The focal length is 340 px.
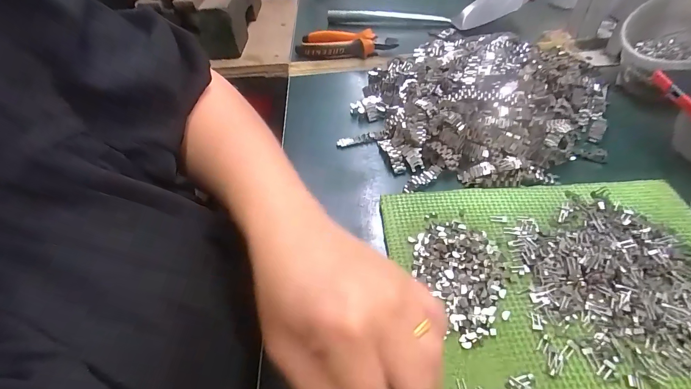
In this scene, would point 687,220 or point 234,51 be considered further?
point 234,51

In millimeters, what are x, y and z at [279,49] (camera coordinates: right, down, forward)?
(-113, -250, 576)

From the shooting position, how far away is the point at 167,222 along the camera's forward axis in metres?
0.181

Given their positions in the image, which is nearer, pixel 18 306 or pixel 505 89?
pixel 18 306

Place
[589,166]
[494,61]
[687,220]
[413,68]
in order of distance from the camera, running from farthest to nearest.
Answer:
[413,68] > [494,61] > [589,166] > [687,220]

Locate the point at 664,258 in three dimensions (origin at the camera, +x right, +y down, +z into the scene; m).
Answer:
(0.234, 0.047, 0.255)

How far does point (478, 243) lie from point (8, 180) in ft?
0.925

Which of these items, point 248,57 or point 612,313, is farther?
point 248,57

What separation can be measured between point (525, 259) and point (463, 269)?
4.9 centimetres

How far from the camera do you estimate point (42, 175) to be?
147mm

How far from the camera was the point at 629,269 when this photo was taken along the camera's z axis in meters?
0.249

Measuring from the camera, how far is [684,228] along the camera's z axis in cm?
28.1

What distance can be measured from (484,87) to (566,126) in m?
0.097

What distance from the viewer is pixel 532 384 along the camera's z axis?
0.210 m

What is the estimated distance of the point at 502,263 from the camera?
261 mm

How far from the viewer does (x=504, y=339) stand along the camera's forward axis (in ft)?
0.750

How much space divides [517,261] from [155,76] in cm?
30.0

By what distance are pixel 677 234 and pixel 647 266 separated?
53mm

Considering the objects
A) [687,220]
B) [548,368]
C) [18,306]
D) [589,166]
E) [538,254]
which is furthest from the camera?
[589,166]

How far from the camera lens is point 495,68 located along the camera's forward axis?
1.246 ft

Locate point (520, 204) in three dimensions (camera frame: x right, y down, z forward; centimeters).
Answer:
(15.4, 0.8, 30.1)

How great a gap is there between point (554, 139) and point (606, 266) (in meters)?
0.145

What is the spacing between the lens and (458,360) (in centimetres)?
22.2
